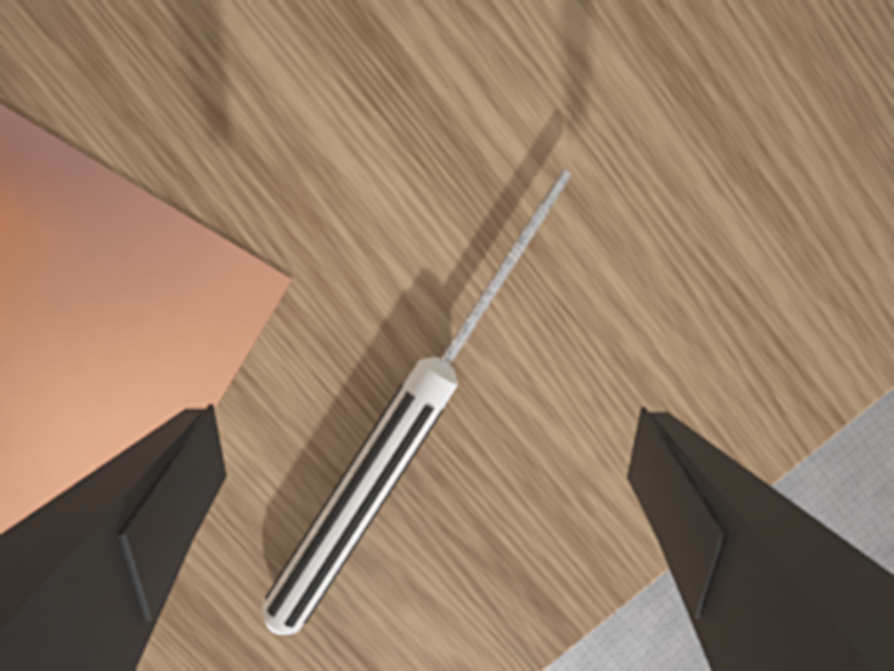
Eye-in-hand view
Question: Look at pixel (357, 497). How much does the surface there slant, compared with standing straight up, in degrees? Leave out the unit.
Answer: 82

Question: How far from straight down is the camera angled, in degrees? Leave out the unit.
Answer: 7

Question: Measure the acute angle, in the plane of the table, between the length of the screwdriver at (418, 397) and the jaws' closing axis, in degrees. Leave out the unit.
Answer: 58

